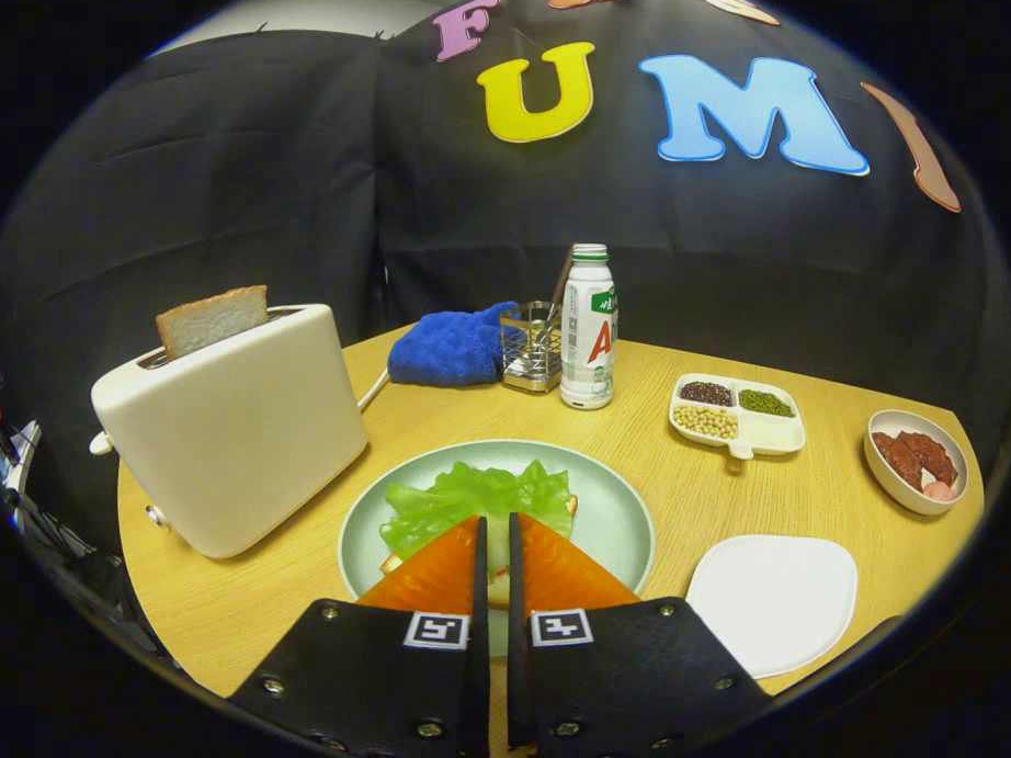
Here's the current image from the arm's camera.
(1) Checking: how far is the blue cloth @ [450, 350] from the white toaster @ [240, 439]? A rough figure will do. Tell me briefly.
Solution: About 0.34 m, straight-line.
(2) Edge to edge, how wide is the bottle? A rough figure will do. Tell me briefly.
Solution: Probably around 0.06 m.
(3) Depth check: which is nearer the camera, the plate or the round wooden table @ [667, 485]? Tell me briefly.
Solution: The plate is the nearer one.
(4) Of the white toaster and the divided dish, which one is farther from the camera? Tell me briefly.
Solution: The divided dish sits farther back.
